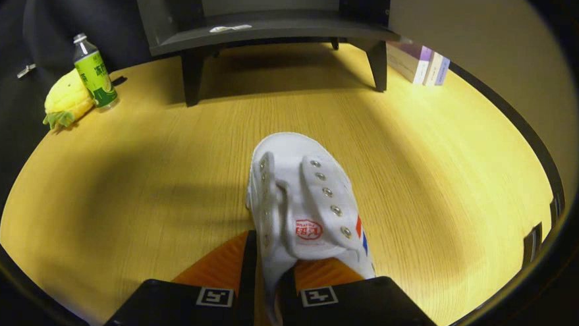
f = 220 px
Between the point at (423, 230) and the wooden tabletop located at (160, 175), the distance is 29.8 centimeters.
The nearer to the camera, of the green bottle located at (94, 72) and the wooden tabletop located at (160, 175), is the wooden tabletop.
The distance separating the green bottle located at (94, 72) and the point at (227, 115) is roughly 32.3 centimeters.
The point at (359, 73) and the point at (390, 105) sit about 12.2 centimeters from each other.
The point at (116, 65) lies at roughly 48.6 centimeters from the camera.
The point at (359, 73) has a depth from the camera of 38.0 centimeters.
